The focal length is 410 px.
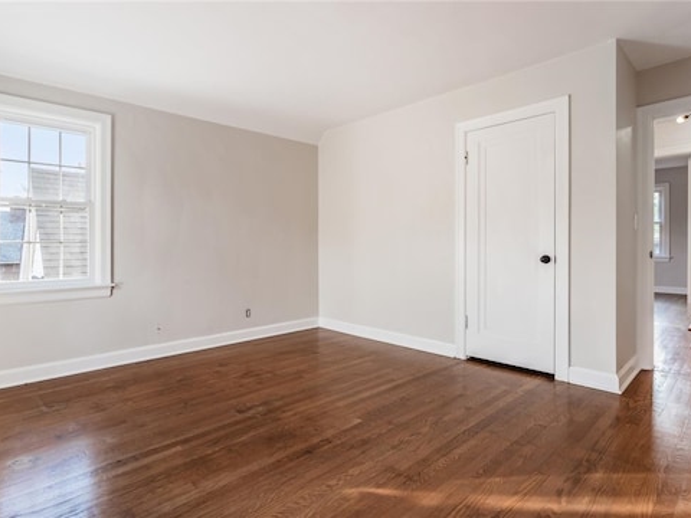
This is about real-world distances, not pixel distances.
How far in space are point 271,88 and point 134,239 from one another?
1904mm

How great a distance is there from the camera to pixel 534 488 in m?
1.86

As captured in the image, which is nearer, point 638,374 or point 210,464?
point 210,464

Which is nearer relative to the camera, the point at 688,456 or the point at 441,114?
the point at 688,456

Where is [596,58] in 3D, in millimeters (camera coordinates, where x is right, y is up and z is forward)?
(1813, 1460, 3100)

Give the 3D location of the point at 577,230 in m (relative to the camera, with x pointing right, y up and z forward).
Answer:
(1.76, 0.21, 3.24)

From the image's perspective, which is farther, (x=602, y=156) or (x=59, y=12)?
(x=602, y=156)

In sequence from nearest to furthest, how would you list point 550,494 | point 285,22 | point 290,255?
point 550,494, point 285,22, point 290,255

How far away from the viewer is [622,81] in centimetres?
319

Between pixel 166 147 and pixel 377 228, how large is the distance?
7.85 ft

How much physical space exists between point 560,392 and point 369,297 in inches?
87.1

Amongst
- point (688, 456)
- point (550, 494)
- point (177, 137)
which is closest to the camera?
point (550, 494)

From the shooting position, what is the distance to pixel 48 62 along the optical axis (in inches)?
116

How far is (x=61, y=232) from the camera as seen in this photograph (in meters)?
3.39

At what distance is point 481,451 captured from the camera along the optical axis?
219cm

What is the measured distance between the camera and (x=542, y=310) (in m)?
3.45

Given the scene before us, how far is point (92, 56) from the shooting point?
9.54 feet

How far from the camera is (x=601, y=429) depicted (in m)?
2.47

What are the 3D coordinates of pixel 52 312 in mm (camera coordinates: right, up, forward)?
(-2464, -453, 3276)

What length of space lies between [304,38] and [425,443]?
2674 mm

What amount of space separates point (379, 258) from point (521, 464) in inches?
112

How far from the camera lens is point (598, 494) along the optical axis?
72.0 inches

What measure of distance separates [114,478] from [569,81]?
12.9 ft
